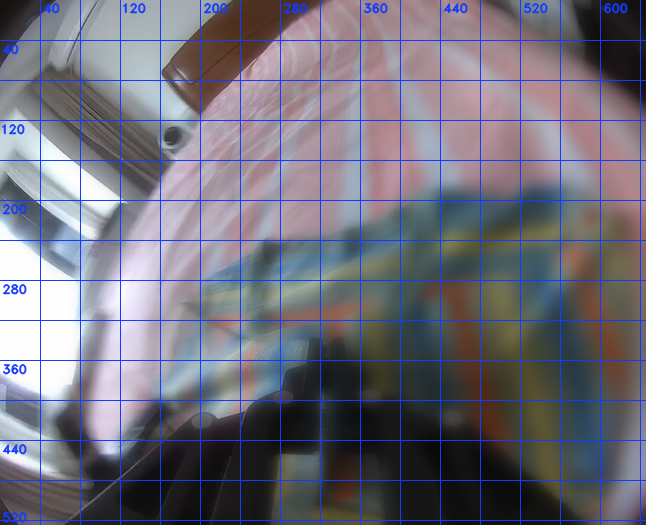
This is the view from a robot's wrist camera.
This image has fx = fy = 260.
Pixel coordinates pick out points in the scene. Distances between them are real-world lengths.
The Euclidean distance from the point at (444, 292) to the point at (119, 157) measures 248.3 centimetres.
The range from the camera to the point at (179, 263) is 37.7 centimetres.
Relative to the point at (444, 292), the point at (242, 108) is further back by 72.4 centimetres.
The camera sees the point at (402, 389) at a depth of 12.5 centimetres.
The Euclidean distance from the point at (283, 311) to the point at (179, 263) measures 27.1 centimetres.
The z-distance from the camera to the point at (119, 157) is 156.2 centimetres.
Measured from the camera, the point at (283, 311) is 20.3 centimetres away.
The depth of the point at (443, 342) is 12.7 centimetres.
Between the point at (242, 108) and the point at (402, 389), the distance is 107.3 centimetres.
